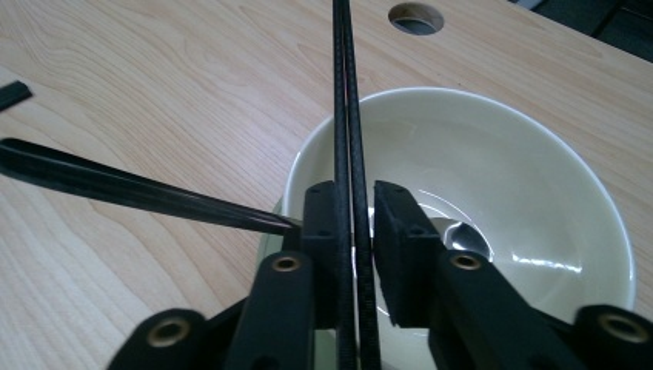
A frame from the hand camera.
**Question:** Give me the direct distance from the spot at pixel (159, 60) to the spot at pixel (513, 147). Report lengths in millimetres. No need to be exact. Tell me briefly.
**Answer:** About 255 mm.

**Question:** Is the bowl at (501, 178) less than 210 mm away from where the picture was taken?
**Answer:** Yep.

**Question:** Which of the spot at pixel (570, 17) and the spot at pixel (513, 147) is the camera farther from? Answer in a sentence.
**Answer:** My answer is the spot at pixel (570, 17).

